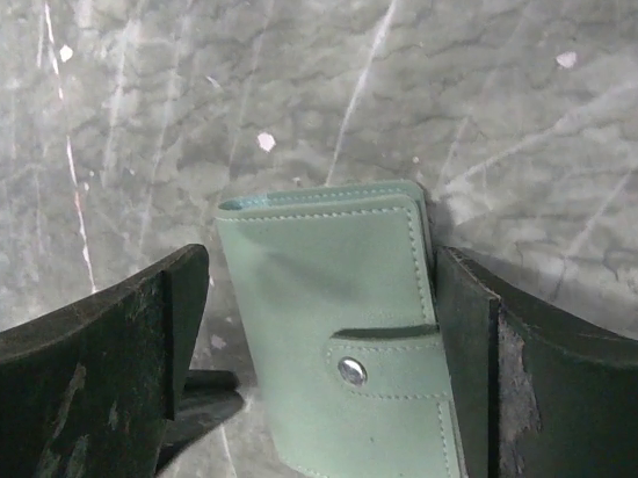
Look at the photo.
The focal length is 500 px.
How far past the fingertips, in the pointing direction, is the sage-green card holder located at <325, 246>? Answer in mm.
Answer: 6 mm forward.
